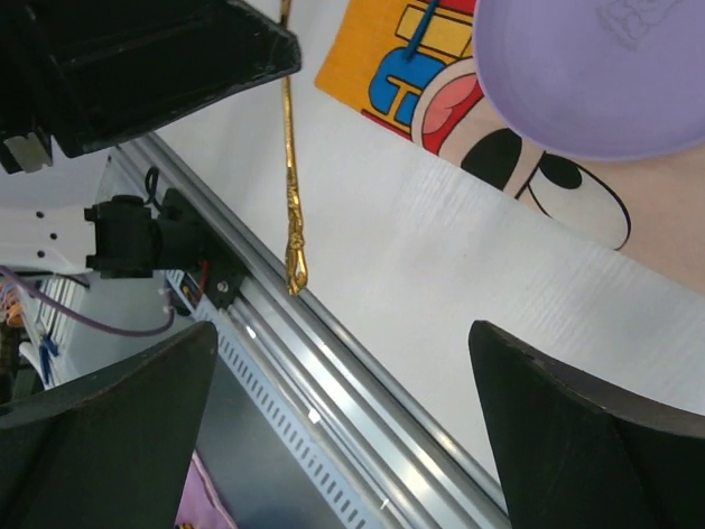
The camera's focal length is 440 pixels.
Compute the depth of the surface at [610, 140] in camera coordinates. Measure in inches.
That's 10.9 inches.
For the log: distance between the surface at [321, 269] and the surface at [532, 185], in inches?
Roughly 8.5 inches in a straight line.
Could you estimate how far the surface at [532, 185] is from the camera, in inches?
That's 12.2 inches.
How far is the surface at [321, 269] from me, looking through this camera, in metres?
0.444 metres from the camera.
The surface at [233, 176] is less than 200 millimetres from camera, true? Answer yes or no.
no
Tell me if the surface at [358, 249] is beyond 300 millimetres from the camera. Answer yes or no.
yes
